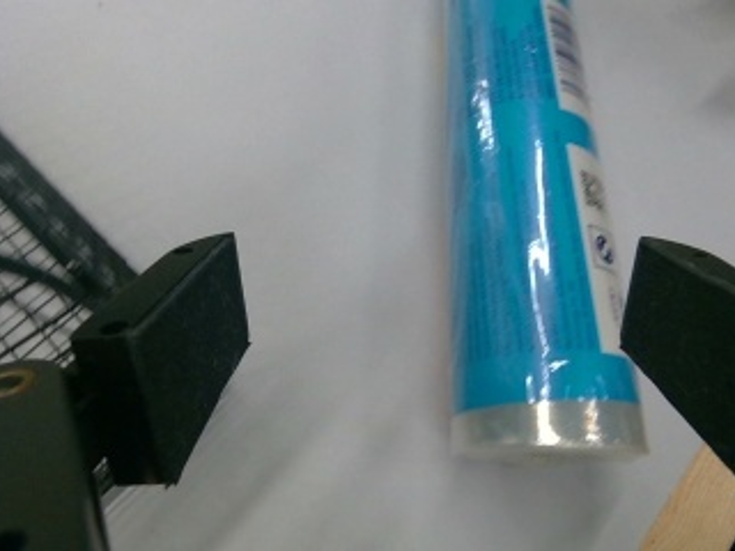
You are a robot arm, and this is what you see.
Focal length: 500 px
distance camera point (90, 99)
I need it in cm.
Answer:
26.0 centimeters.
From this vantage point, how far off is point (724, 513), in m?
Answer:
0.167 meters.
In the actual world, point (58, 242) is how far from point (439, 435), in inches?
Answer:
7.1 inches.
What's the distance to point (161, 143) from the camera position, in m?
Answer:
0.247 meters.
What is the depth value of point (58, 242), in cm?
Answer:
22.3 centimeters.
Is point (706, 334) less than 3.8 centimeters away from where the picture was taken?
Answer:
No.
